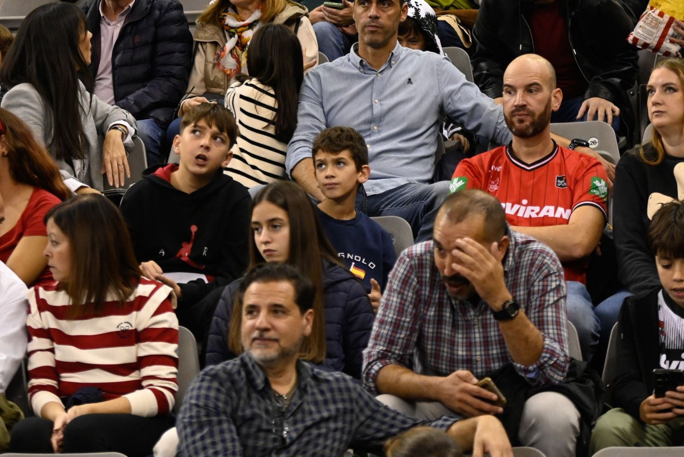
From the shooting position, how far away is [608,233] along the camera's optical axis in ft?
30.5

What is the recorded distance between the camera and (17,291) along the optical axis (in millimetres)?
7682

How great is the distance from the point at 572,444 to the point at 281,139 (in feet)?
11.8

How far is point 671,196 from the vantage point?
29.0 ft

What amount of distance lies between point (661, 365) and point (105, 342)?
1608mm

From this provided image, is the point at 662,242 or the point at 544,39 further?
the point at 544,39

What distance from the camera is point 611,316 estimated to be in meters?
8.39

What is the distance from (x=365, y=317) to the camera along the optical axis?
7730mm

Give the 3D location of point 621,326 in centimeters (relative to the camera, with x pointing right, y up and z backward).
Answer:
(83, -29, -772)

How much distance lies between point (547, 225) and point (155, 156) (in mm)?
2466

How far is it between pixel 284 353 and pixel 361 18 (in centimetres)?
400

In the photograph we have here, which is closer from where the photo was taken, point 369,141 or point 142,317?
point 142,317

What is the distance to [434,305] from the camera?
7160mm

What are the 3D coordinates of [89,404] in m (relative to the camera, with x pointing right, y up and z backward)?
(-0.70, -0.49, -7.23)

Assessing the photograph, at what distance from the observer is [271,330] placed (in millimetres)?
6588

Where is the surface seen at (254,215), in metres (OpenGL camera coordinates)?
(-0.26, 0.04, -7.82)

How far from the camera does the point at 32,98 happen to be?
9.65 m

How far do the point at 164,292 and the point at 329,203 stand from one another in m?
1.31

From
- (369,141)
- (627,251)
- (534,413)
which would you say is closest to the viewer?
(534,413)

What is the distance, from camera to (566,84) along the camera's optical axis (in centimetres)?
1108

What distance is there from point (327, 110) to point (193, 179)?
5.04 ft

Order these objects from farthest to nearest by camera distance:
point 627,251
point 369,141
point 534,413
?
1. point 369,141
2. point 627,251
3. point 534,413

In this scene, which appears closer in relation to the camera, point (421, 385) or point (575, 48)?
point (421, 385)
